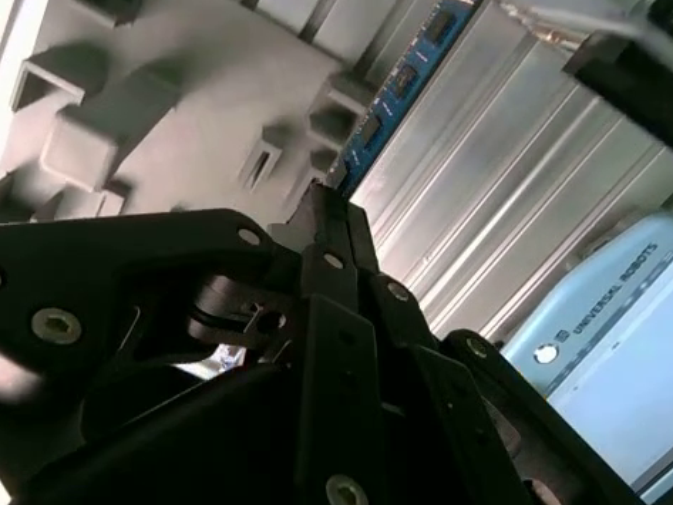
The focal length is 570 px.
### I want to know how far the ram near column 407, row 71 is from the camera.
6.8 in, roughly.

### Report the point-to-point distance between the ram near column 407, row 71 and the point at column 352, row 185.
About 1.5 in, straight-line.

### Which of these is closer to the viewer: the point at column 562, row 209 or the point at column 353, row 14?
The point at column 353, row 14 is the nearer one.

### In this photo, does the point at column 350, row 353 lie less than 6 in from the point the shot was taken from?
Yes.

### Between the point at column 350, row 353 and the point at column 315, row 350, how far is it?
Somewhere around 0.3 in.

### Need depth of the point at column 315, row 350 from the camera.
It's about 3.5 in away.

